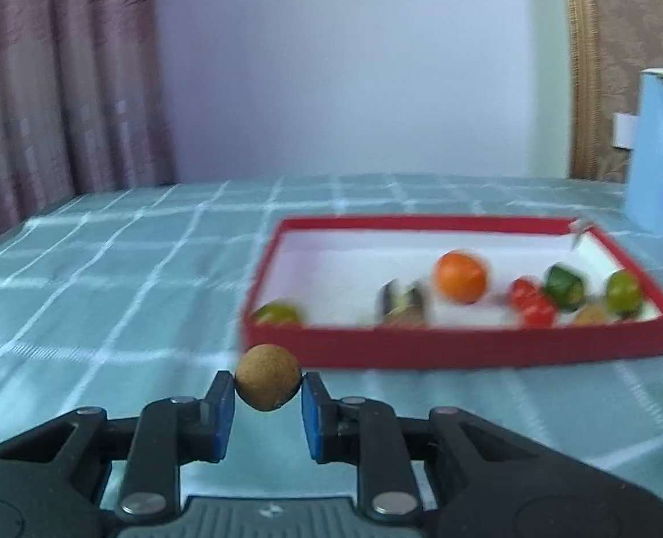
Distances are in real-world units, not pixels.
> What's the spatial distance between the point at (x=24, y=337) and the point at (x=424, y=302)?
300mm
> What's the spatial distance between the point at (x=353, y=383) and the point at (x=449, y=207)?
360mm
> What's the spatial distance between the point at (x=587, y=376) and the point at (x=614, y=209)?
459mm
